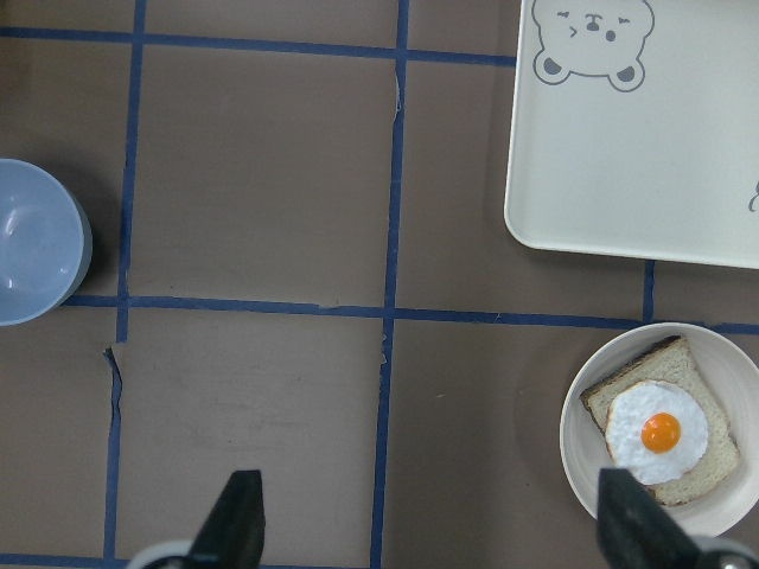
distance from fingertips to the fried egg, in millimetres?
393 millimetres

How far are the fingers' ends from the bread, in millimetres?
408 millimetres

